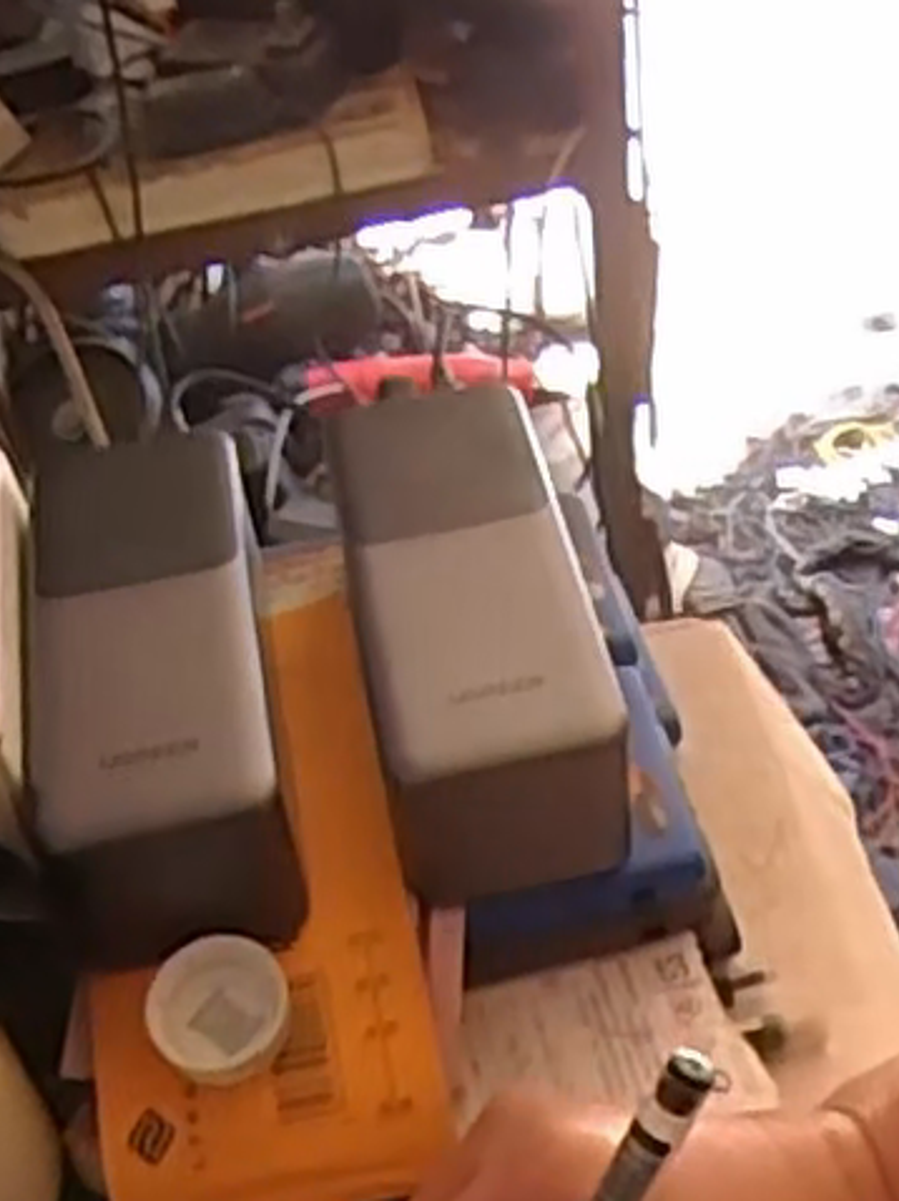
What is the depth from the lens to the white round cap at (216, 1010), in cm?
36.6
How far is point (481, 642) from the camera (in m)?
0.39
